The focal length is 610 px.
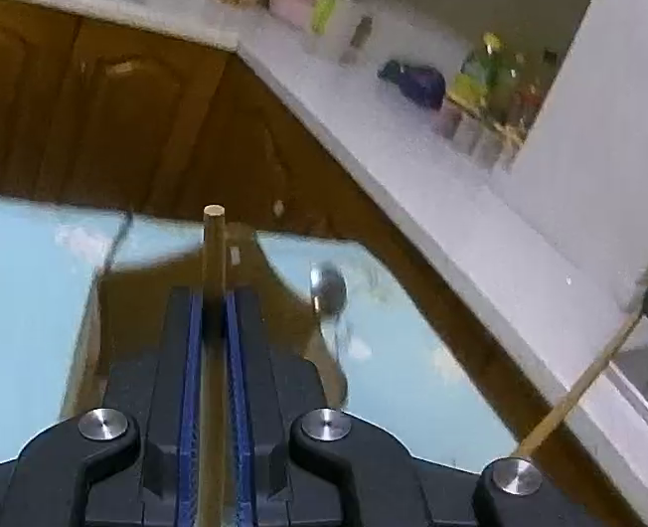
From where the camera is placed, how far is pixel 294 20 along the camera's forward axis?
5.306 ft

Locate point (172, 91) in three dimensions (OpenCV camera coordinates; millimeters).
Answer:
(-303, -344, 1204)

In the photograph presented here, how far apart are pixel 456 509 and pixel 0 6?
1174 millimetres

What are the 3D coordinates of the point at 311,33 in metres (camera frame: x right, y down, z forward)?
(-0.023, -0.611, 1.600)

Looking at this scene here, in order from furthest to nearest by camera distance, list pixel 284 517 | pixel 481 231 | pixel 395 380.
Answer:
pixel 481 231 > pixel 395 380 > pixel 284 517

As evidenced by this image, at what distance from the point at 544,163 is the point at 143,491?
1.17 m

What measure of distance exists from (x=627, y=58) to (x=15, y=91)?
114.0cm

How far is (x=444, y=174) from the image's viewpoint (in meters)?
1.15

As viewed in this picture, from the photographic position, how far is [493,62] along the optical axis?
4.464 ft

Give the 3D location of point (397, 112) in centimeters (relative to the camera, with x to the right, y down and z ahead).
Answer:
(16.8, -33.0, 137.0)

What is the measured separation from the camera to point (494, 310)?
775 mm

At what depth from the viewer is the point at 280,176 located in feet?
3.87

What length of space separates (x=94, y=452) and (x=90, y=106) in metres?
1.20

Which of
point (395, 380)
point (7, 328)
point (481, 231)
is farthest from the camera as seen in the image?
point (481, 231)

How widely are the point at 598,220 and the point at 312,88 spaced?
24.28 inches

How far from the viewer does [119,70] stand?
1127mm

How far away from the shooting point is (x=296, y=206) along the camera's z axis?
3.757 ft

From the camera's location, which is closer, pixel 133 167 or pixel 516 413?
pixel 516 413

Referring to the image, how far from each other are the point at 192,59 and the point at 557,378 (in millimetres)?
901

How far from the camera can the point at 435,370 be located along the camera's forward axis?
679 millimetres

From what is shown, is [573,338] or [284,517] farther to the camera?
[573,338]

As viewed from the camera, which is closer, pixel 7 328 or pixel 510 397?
pixel 7 328

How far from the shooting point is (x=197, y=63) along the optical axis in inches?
46.69
